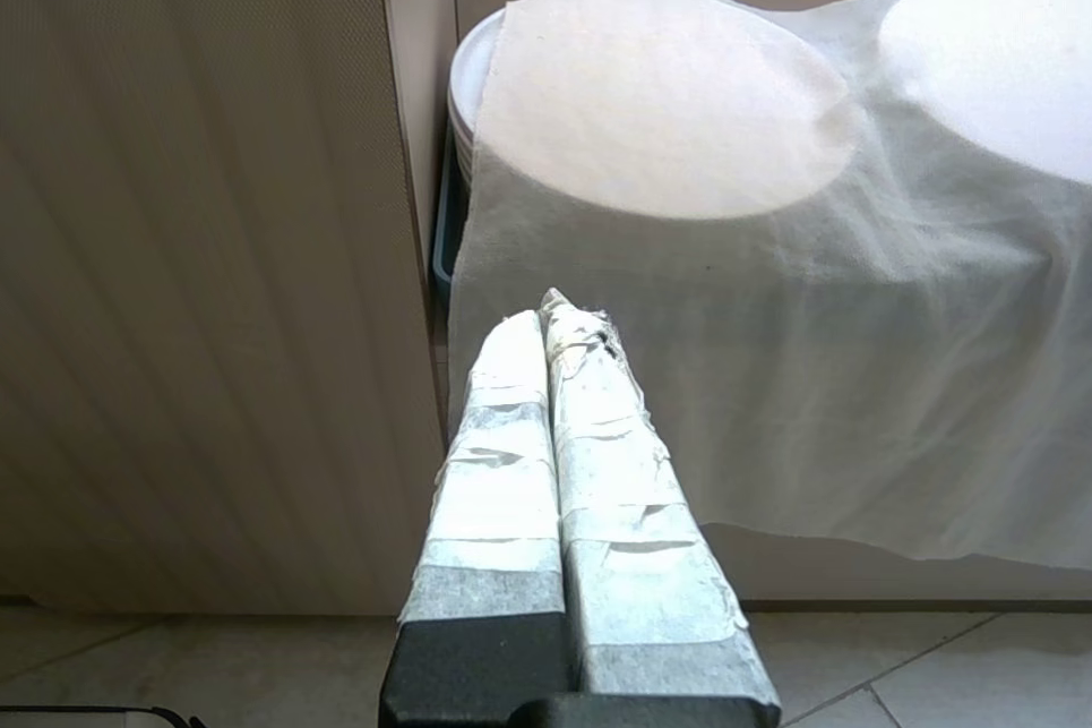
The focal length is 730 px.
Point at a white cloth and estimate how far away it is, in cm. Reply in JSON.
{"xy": [906, 305], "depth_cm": 37.2}
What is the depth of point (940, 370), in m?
0.404
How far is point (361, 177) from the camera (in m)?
0.304
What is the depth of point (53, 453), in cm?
48.3
